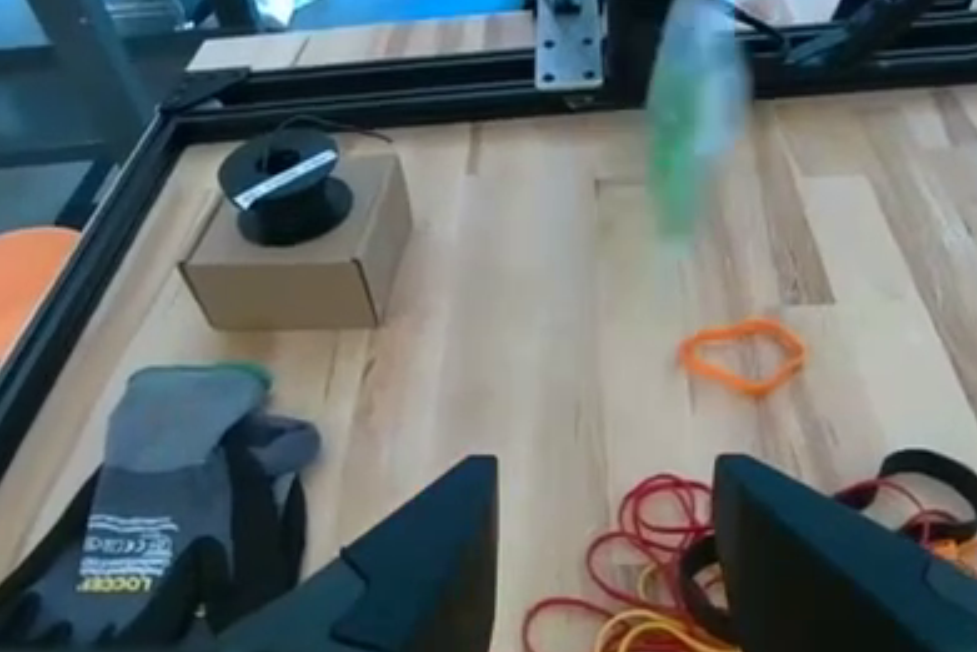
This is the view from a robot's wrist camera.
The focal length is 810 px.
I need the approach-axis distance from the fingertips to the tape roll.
Roughly 34.6 cm ahead of the tips.
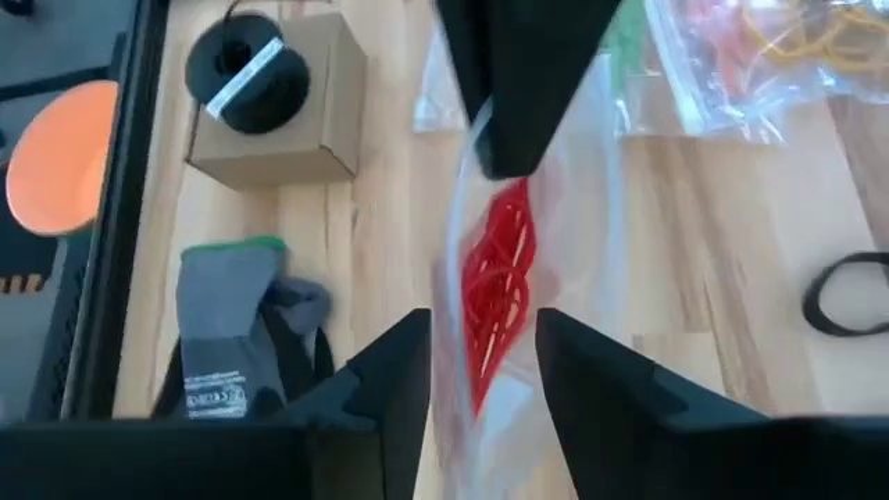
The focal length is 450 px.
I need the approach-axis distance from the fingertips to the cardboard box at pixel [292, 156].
Roughly 19.9 cm ahead of the tips.
